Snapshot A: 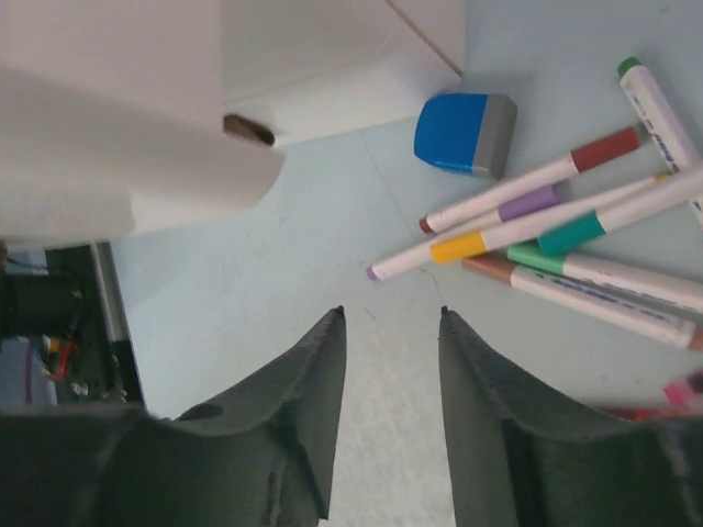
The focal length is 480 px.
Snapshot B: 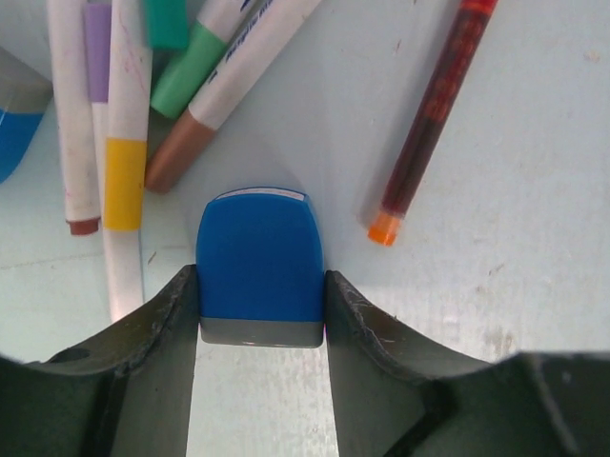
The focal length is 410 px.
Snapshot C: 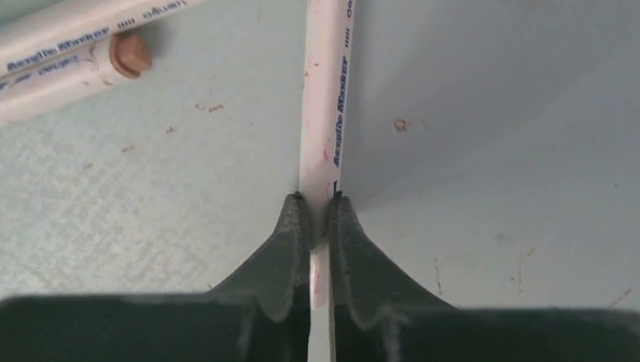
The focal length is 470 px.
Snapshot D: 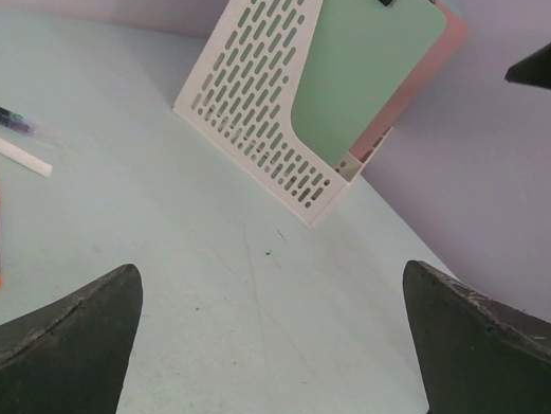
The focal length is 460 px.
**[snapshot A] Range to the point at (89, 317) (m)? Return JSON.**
{"answer_m": 0.49}

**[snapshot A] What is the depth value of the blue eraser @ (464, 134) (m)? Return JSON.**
{"answer_m": 0.25}

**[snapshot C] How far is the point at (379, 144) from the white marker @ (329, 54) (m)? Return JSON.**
{"answer_m": 0.03}

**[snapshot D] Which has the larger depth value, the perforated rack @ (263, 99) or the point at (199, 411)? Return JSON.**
{"answer": "perforated rack @ (263, 99)"}

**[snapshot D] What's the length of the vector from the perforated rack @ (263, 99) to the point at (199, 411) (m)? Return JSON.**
{"answer_m": 0.38}

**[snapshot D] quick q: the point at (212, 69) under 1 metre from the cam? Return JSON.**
{"answer": true}

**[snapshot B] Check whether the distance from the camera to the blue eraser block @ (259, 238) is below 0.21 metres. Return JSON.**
{"answer": true}

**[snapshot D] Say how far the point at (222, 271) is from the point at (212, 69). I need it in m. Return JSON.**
{"answer_m": 0.27}

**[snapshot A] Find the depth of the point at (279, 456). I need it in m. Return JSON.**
{"answer_m": 0.06}

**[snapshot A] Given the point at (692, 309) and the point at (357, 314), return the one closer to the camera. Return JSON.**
{"answer": "point at (692, 309)"}

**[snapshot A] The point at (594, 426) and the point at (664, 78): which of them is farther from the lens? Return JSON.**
{"answer": "point at (664, 78)"}

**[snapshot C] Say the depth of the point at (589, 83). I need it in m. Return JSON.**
{"answer_m": 0.14}

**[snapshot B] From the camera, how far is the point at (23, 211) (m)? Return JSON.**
{"answer_m": 0.15}

